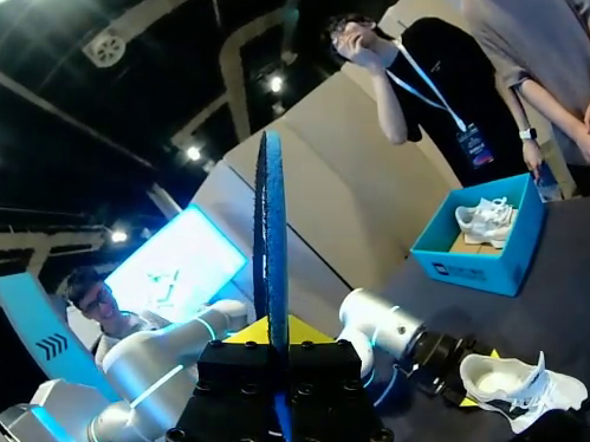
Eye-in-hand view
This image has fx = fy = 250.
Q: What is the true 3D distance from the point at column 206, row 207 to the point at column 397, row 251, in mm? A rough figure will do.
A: The point at column 206, row 207 and the point at column 397, row 251 are 1728 mm apart.
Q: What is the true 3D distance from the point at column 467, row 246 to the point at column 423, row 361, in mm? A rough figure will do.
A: The point at column 467, row 246 and the point at column 423, row 361 are 511 mm apart.
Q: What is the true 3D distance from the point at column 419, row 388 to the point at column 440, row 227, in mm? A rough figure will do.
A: The point at column 419, row 388 and the point at column 440, row 227 are 541 mm apart.
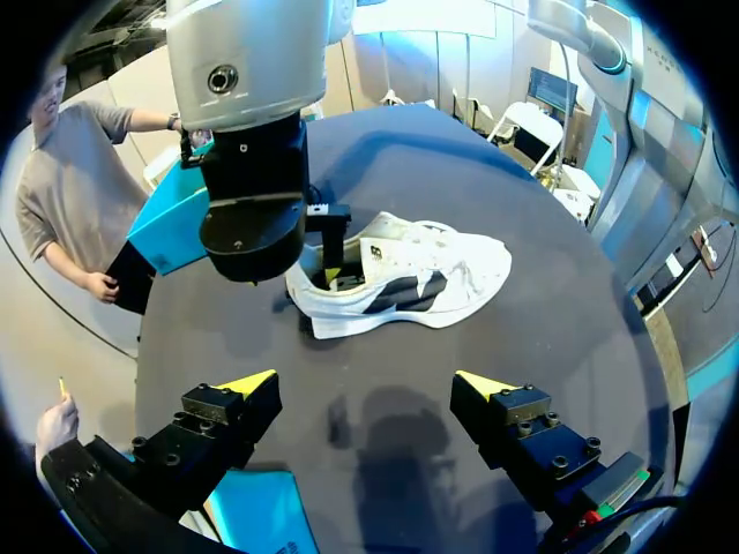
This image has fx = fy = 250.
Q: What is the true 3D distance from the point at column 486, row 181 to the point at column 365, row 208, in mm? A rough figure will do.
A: The point at column 486, row 181 and the point at column 365, row 208 are 284 mm apart.
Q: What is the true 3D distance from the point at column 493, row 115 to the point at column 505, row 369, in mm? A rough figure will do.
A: The point at column 493, row 115 and the point at column 505, row 369 are 2649 mm apart.
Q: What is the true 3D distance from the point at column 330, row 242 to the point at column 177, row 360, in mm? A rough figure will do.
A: The point at column 330, row 242 and the point at column 177, row 360 are 340 mm apart.
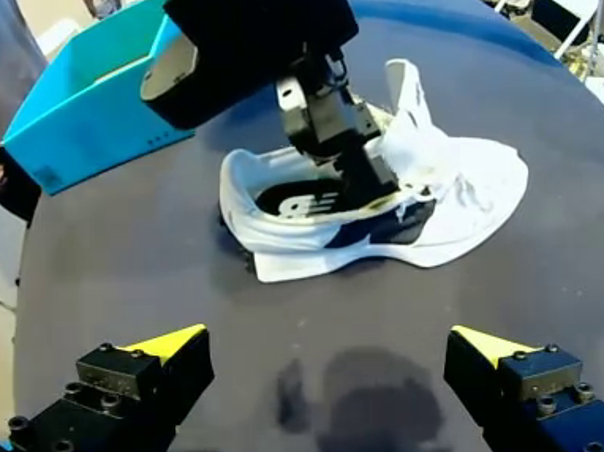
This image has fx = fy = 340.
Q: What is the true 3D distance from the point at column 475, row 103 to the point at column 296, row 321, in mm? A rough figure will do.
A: The point at column 475, row 103 and the point at column 296, row 321 are 361 mm apart.
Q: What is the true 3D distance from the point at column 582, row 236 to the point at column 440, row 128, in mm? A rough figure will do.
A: The point at column 582, row 236 and the point at column 440, row 128 are 218 mm apart.
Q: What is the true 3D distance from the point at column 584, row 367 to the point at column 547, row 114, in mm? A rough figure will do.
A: The point at column 584, row 367 and the point at column 547, row 114 are 343 mm apart.
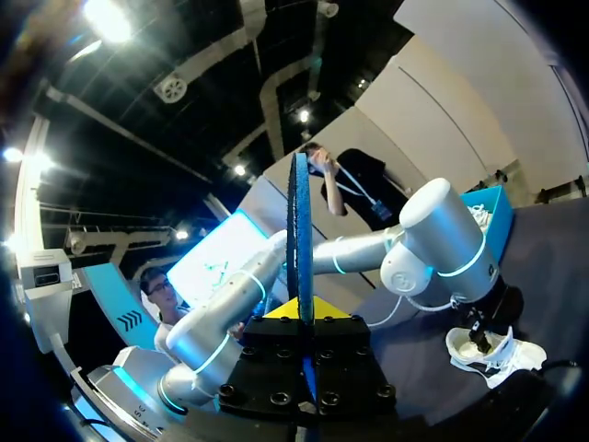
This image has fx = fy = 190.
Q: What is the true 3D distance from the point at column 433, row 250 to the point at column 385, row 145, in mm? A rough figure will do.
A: The point at column 433, row 250 and the point at column 385, row 145 are 2281 mm apart.
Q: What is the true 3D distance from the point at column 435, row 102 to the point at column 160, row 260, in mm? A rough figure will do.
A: The point at column 435, row 102 and the point at column 160, row 260 are 7842 mm apart.
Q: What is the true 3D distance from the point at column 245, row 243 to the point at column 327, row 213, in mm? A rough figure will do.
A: The point at column 245, row 243 and the point at column 327, row 213 are 865 mm apart.
